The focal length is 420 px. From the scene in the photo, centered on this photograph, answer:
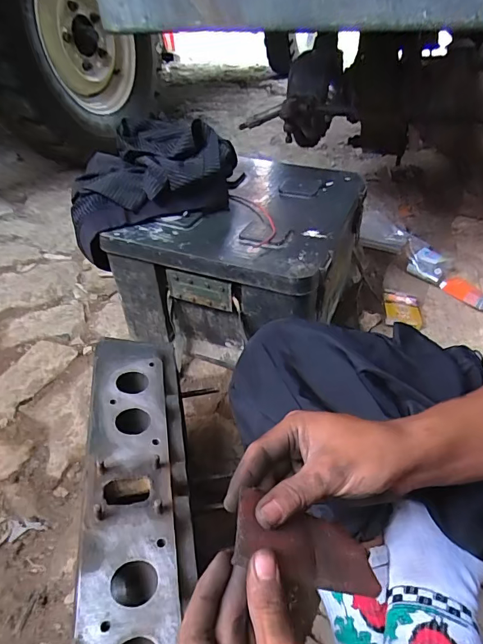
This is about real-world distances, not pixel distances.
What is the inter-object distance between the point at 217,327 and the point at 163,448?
1.115 ft

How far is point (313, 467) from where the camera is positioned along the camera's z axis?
11.16 inches

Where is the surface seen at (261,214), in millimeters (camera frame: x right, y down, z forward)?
(34, -175, 707)

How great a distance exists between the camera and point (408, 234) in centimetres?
110.3

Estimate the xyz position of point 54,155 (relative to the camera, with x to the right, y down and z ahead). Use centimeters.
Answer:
(-59.6, -52.6, 142.1)

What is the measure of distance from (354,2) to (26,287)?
835 millimetres

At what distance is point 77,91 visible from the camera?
57.93 inches

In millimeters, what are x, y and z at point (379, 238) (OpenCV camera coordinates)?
(350, -207, 1064)

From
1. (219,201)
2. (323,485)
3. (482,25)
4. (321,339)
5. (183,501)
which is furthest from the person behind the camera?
(219,201)

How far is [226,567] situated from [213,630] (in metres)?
0.035

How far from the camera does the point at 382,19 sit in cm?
54.8

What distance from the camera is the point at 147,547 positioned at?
0.336m

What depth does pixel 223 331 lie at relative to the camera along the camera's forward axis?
2.405ft

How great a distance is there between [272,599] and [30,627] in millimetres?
363

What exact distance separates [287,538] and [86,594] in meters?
0.162

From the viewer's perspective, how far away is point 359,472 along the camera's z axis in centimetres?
27.9

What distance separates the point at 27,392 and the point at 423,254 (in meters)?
0.862

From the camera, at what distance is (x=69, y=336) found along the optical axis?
0.848 metres

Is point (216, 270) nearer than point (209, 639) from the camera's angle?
No

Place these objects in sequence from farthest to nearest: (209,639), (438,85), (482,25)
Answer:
(438,85) > (482,25) > (209,639)

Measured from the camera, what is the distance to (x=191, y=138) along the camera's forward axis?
72.1 centimetres

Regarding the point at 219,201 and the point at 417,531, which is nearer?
the point at 417,531

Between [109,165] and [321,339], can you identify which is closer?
[321,339]
